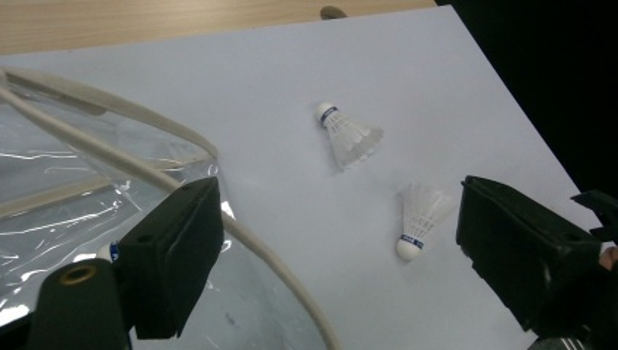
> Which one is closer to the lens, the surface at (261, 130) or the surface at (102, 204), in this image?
The surface at (102, 204) is closest.
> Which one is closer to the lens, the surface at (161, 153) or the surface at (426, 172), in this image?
The surface at (161, 153) is closest.
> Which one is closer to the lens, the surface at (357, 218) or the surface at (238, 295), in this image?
The surface at (238, 295) is closest.
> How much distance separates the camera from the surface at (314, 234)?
33.5 centimetres.
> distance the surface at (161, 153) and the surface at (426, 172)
Somewhere around 32.0 centimetres.
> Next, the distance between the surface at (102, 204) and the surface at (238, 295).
My estimate is 14.4 centimetres.
